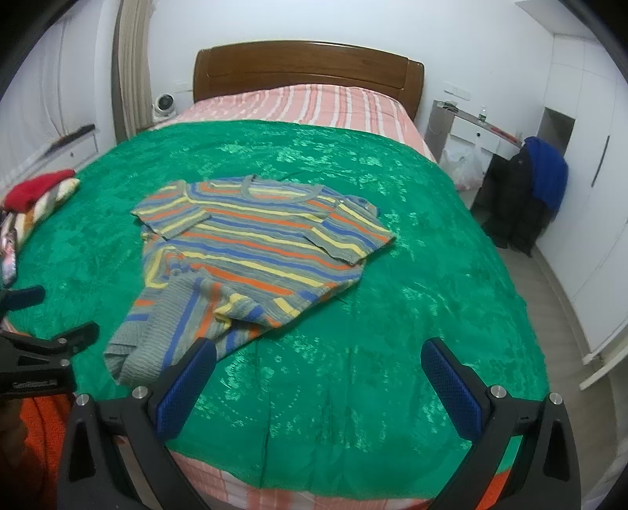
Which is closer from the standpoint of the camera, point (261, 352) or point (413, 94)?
point (261, 352)

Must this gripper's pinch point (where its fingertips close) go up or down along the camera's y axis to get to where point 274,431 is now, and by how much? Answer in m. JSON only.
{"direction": "down", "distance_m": 0.115}

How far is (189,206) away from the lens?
399mm

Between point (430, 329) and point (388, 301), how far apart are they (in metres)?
0.07

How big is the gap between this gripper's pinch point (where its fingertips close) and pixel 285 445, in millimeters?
138

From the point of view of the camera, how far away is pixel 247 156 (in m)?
0.62

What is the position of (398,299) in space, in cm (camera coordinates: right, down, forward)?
(10.9, 4.2, 31.5)

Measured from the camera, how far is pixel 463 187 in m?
1.40

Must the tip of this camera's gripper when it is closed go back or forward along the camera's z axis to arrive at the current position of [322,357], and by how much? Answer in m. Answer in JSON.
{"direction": "forward", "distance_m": 0.119}

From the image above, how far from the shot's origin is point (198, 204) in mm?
412

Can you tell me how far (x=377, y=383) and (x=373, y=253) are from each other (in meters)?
0.21

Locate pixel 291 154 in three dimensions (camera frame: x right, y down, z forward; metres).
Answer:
(-0.079, -0.334, 0.651)

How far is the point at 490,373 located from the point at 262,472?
28.8 cm

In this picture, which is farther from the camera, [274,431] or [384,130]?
[384,130]

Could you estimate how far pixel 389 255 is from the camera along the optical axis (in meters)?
0.38

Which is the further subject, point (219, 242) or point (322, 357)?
point (219, 242)

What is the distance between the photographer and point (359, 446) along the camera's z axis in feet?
0.60

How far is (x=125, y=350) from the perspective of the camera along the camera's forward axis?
0.551 feet

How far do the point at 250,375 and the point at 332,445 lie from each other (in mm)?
108

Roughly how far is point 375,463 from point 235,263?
0.961 ft

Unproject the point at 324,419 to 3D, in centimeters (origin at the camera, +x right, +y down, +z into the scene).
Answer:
(0.6, 14.5, 20.0)

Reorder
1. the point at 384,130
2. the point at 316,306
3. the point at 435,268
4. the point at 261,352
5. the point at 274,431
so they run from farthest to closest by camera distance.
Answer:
the point at 384,130 → the point at 435,268 → the point at 316,306 → the point at 261,352 → the point at 274,431

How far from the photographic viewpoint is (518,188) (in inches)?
45.45

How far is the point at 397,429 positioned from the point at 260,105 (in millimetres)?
1687

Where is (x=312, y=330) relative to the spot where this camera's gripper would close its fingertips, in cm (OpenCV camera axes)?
(-0.8, 3.4, 14.0)

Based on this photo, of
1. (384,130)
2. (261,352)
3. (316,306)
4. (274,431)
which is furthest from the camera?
(384,130)

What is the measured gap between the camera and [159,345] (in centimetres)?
18.6
